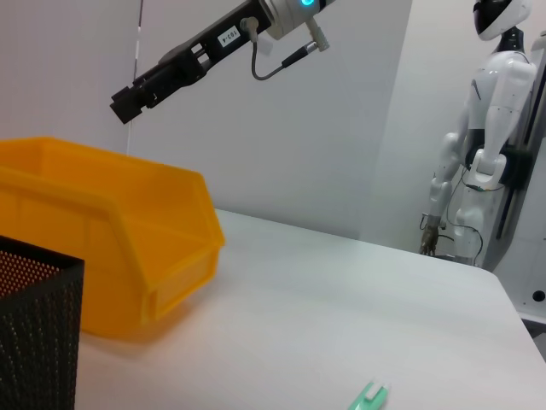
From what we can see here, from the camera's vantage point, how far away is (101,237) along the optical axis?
0.381 m

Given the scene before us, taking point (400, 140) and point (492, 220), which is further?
point (400, 140)

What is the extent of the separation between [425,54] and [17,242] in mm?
2340

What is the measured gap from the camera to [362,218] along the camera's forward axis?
810mm

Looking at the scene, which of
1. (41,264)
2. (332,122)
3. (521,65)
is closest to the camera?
(41,264)

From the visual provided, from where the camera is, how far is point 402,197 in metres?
2.509

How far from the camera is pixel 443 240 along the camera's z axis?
2375mm

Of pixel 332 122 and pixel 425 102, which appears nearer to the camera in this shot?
pixel 332 122

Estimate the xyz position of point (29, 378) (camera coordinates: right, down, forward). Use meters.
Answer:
(-0.115, 0.083, 0.253)

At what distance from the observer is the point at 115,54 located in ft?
2.517

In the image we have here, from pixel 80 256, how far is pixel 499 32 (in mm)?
1893

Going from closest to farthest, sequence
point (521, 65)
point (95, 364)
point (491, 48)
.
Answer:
point (95, 364) < point (521, 65) < point (491, 48)

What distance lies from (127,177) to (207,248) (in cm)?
11.3

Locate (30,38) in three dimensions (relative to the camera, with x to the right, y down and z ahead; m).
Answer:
(-0.290, -0.207, 0.643)

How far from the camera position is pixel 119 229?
14.66 inches

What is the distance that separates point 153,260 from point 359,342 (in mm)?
212

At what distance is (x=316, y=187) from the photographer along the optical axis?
81.5 centimetres

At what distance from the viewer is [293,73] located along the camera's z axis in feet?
2.578

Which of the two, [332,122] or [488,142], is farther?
[488,142]

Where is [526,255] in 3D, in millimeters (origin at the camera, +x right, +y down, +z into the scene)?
(943, 177, 1908)

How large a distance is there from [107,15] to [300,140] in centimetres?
32.7

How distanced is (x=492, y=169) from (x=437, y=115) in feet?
2.422

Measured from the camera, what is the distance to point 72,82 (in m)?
0.678
